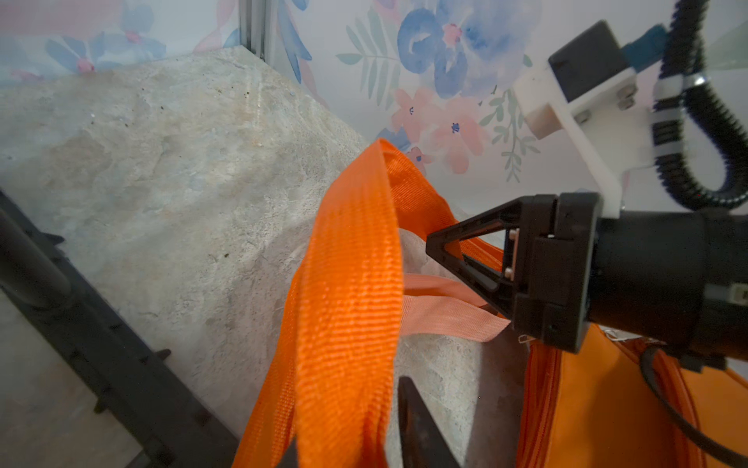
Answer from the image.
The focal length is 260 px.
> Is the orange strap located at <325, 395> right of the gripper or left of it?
From what I can see, left.
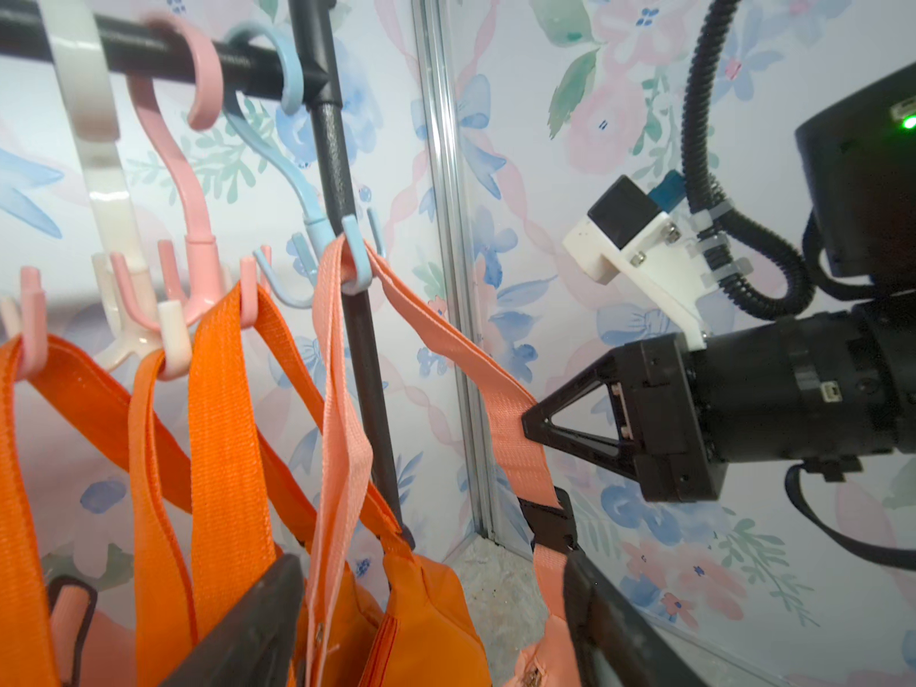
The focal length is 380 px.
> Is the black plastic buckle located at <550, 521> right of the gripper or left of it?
From what I can see, right.
